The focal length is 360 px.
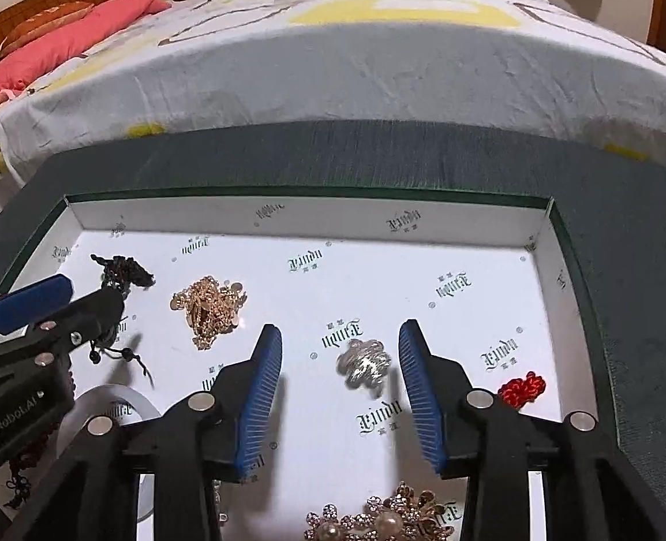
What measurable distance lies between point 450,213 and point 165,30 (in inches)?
28.64

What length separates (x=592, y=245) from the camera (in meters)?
0.180

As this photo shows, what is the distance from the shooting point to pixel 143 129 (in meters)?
0.388

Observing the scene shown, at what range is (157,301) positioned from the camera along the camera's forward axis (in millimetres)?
182

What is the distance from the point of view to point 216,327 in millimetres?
167

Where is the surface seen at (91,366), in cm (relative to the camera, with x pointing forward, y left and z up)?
(15.8, 13.4, -5.6)

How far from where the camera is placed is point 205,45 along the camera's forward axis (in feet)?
1.069

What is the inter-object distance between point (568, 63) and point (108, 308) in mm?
400

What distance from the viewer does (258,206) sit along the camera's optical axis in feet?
0.619

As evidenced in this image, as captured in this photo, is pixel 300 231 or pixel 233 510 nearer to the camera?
pixel 233 510

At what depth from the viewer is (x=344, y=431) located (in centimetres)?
13.1

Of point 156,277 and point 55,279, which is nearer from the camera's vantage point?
point 55,279

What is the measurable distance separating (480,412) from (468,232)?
0.391ft

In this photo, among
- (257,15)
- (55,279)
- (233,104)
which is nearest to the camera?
(55,279)

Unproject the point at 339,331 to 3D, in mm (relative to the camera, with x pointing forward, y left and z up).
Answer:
(160, -3, -28)

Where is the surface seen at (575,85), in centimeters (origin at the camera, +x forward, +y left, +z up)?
(24.3, -23.1, 17.1)

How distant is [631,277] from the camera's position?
0.522ft

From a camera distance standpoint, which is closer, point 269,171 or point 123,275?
point 123,275

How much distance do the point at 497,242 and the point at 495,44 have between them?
212 millimetres

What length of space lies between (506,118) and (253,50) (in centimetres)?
26.6

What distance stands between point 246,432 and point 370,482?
68 millimetres

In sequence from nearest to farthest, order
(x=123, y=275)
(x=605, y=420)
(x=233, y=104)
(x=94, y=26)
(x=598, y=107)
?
(x=605, y=420) → (x=123, y=275) → (x=598, y=107) → (x=233, y=104) → (x=94, y=26)

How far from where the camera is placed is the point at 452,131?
28.9 cm
